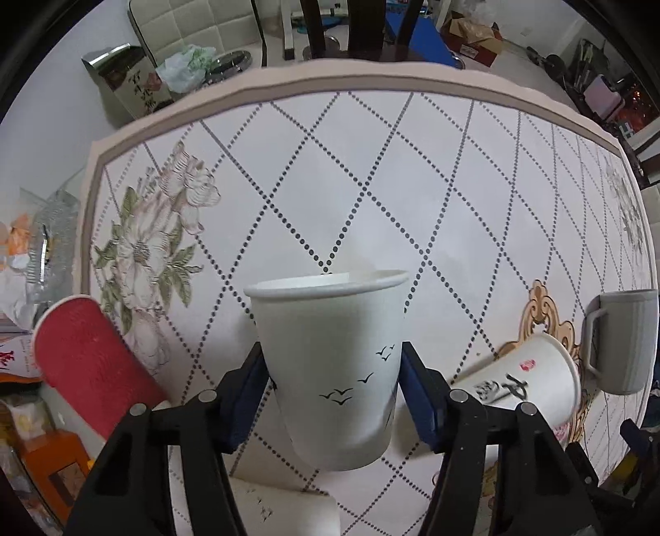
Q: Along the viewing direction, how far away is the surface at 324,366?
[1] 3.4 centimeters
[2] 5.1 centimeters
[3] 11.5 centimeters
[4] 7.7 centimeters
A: 4
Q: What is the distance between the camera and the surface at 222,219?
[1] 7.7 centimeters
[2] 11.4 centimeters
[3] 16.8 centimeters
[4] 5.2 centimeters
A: 3
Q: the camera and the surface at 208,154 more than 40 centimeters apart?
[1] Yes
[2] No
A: 2
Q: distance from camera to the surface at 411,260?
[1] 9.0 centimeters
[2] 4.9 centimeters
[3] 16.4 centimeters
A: 3
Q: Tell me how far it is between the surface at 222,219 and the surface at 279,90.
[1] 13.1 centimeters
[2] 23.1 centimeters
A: 1
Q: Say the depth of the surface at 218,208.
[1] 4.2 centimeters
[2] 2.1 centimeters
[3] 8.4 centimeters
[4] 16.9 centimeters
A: 4
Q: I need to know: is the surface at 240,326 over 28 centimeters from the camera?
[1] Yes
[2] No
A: 2
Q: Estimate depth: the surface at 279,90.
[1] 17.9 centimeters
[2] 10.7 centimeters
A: 1
